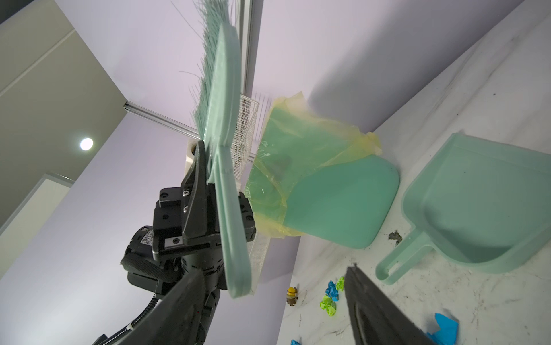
| the dustpan located at (477, 200) L/R of the jaws | right |
| end effector approach distance the dustpan located at (477, 200) (millimetres) | 119 |
